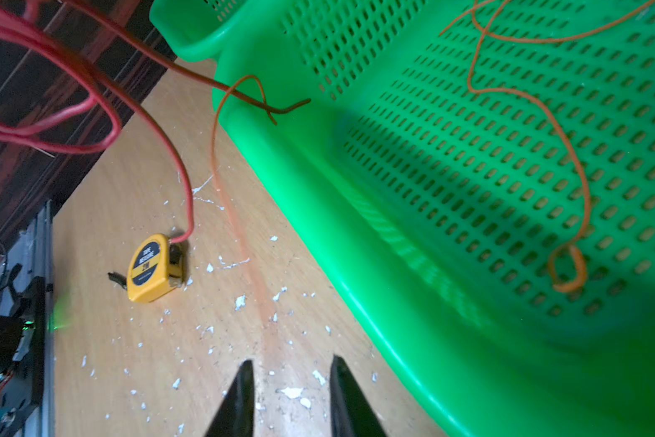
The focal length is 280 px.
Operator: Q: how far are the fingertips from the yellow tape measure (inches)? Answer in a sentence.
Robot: It's 8.3 in.
